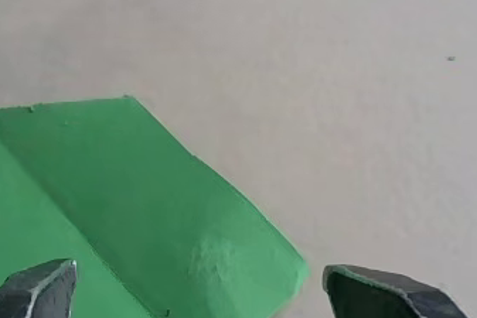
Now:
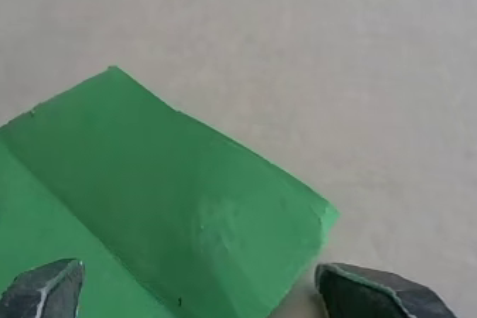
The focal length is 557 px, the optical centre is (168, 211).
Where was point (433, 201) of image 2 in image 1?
hidden
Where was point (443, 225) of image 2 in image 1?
hidden
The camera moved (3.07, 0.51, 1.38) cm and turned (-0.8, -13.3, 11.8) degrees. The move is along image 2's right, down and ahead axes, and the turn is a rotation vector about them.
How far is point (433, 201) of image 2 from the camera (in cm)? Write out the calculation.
Same point in image 1: hidden, so can't triangulate
Estimated depth ≈ 10.7 cm
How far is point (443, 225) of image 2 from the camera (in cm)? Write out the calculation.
Same point in image 1: hidden, so can't triangulate
Estimated depth ≈ 10.4 cm
